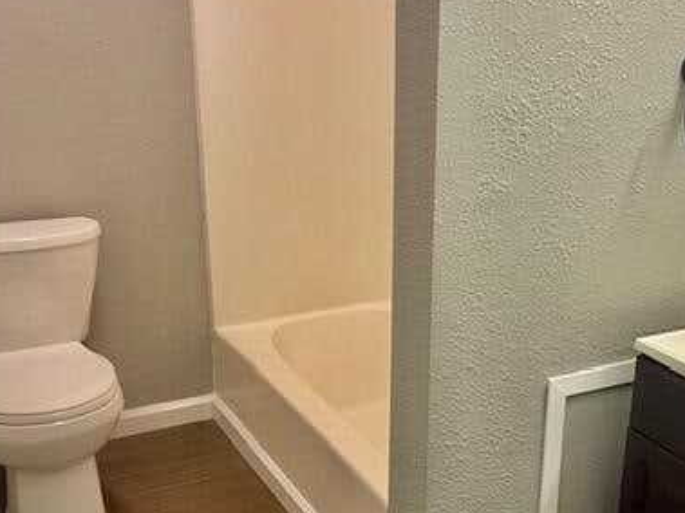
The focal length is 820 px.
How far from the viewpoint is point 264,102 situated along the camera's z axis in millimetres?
2736

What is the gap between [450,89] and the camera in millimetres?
1201

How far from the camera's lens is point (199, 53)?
8.70 feet

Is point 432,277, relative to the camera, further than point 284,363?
No

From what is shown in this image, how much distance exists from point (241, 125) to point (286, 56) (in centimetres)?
27

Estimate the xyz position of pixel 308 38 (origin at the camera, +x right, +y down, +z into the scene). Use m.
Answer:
(-0.11, -0.70, 2.72)

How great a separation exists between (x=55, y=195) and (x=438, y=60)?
172 cm

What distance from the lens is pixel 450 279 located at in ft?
4.22

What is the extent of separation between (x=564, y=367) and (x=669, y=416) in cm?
20

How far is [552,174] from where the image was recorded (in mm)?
1327

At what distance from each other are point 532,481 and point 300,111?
166cm

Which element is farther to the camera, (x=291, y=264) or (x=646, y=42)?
(x=291, y=264)

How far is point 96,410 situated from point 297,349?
34.8 inches

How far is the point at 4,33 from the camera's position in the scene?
7.97ft

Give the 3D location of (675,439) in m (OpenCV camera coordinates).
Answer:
(0.58, 0.32, 1.36)

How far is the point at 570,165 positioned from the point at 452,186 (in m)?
0.23

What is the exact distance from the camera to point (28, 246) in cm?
234

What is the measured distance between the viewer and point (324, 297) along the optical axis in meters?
3.01

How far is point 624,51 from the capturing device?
1.33 m

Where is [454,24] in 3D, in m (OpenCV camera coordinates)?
(0.16, -0.33, 1.18)

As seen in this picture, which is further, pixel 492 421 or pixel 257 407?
pixel 257 407
